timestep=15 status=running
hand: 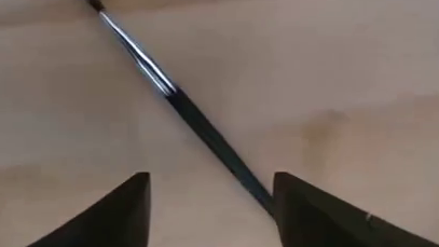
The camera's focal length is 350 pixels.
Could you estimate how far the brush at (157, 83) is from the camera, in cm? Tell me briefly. 12.1 cm from the camera.
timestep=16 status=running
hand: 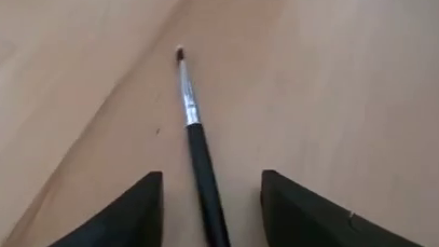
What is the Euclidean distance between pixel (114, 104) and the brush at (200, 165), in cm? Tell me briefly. About 4.0 cm.
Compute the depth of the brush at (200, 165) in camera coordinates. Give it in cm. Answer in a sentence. It's roughly 11.4 cm from the lens.
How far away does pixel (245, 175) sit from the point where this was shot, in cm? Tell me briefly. Around 11.7 cm.
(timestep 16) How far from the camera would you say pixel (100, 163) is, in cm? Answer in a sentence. It's about 11.3 cm away.
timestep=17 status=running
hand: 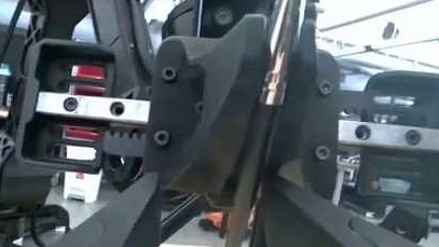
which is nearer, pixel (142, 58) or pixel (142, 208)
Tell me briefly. Looks like pixel (142, 208).
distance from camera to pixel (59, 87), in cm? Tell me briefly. Maybe 15.5 cm.
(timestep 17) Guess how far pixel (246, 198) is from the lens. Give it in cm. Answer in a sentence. It's about 10.8 cm away.
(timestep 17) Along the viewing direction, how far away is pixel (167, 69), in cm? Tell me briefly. About 13.1 cm from the camera.
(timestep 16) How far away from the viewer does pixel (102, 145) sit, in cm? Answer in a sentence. It's roughly 11.7 cm from the lens.
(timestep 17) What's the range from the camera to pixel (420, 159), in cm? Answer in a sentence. The camera is 15.6 cm from pixel (420, 159).
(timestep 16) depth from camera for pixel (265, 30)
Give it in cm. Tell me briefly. Depth: 15.3 cm.
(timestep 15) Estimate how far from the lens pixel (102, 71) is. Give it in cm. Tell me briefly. Approximately 11.4 cm.
